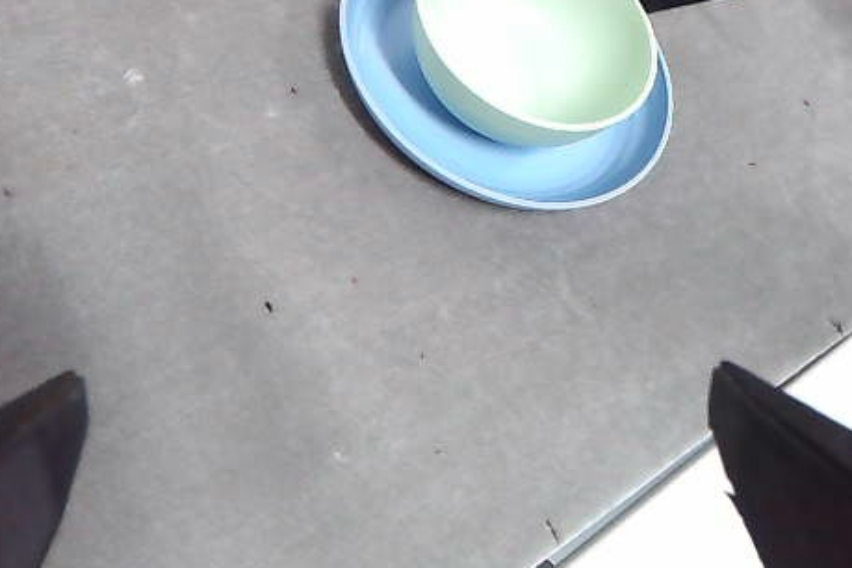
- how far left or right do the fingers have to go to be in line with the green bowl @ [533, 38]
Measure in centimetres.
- 8.0 cm right
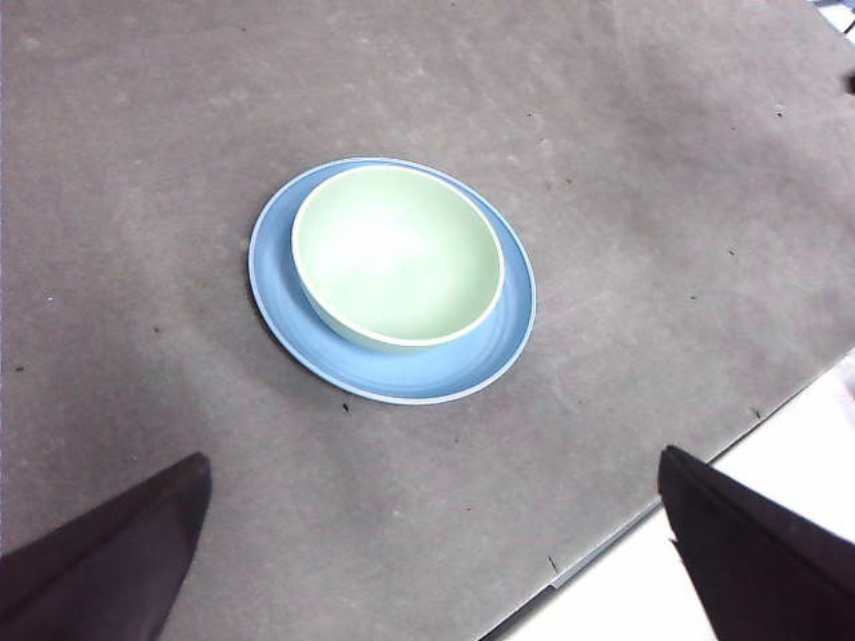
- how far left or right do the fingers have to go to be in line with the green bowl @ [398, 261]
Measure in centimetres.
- 2.9 cm left
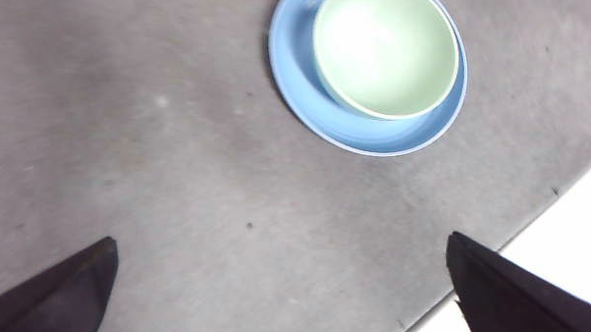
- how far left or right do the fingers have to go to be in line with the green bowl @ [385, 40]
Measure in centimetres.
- 10.6 cm right
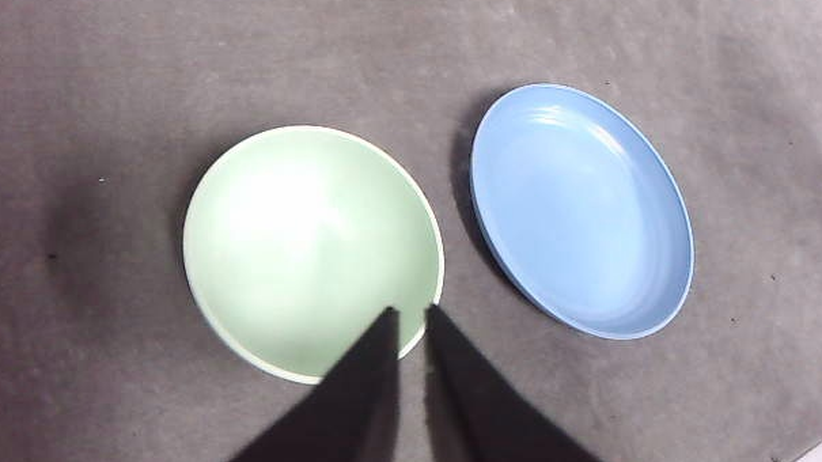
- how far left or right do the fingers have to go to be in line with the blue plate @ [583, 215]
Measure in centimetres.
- 13.0 cm right
